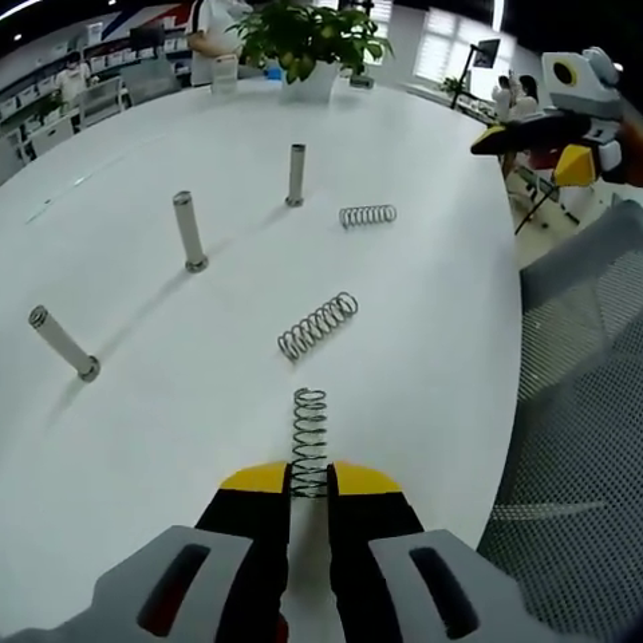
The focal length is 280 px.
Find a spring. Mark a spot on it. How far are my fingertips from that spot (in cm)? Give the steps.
Where the fingertips would meet: at (322, 465), depth ≈ 11.6 cm
Spring: at (310, 426), depth ≈ 13.4 cm
Ahead = object depth − fingertip depth = 13.4 − 11.6 = 1.8 cm
Right of the fingertips ≈ -0.6 cm
Down from the fingertips ≈ -1.3 cm
Distance = √(ahead² + right² + down²) = √(1.8² + (-0.6)² + (-1.3)²) = 2.3 cm
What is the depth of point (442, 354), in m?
0.166
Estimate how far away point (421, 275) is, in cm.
20.4
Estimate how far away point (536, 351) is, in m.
0.202
